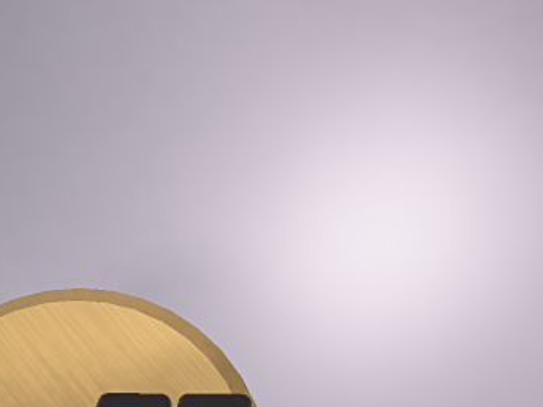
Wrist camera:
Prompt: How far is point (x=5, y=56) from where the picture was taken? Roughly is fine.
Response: The depth is 28 cm.

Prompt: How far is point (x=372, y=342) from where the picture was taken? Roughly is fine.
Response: 24 cm, roughly.

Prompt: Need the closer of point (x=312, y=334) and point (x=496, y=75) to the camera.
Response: Point (x=312, y=334) is closer to the camera.

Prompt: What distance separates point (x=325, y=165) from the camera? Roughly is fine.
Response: The depth is 28 cm.

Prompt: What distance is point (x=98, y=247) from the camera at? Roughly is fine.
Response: Maybe 24 cm.

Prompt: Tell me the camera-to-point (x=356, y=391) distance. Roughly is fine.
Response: Around 23 cm.

